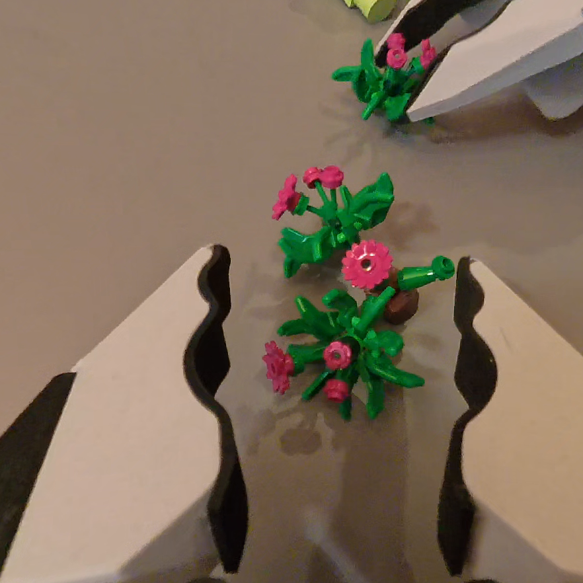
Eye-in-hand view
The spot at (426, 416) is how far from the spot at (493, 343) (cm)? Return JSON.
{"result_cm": 8.1}
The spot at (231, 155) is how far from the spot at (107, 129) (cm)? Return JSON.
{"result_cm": 4.6}
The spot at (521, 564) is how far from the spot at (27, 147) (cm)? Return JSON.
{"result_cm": 20.6}
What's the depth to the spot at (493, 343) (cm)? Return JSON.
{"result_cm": 9.6}
